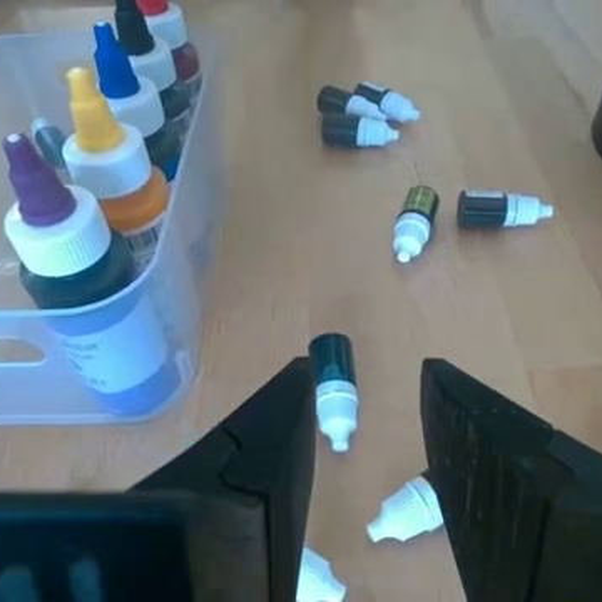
In the approach direction, what's the distance between the fingertips and the small food coloring bottle seen at (413, 224) (cm)? A rough figure will do. Say it as you would aloud. -> Eighteen centimetres.
In the approach direction, what's the distance between the fingertips and the white cap seen at (410, 517) (cm)? A rough figure will do. Say it as you would aloud. -> Five centimetres.
Estimate the left/right move needed to align the gripper with the white cap seen at (410, 517). In cm, please. A rough figure will do. Say it as you would aloud. -> Right two centimetres.
Sideways adjustment for the small food coloring bottle seen at (413, 224) (cm)? A rough figure will do. Say it as you would aloud. -> Right four centimetres.
